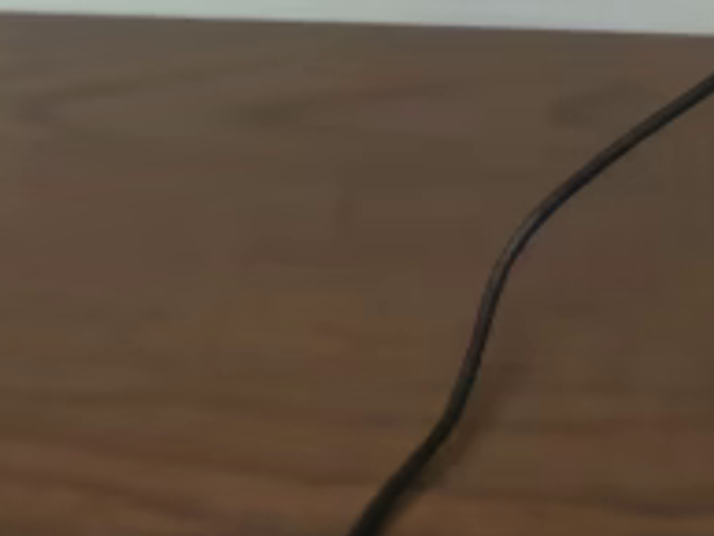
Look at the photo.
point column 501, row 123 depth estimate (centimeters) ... 51.5
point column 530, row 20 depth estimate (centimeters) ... 60.7
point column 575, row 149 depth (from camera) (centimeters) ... 49.2
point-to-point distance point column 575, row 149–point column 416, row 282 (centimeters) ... 11.3
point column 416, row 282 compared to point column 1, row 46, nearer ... point column 416, row 282
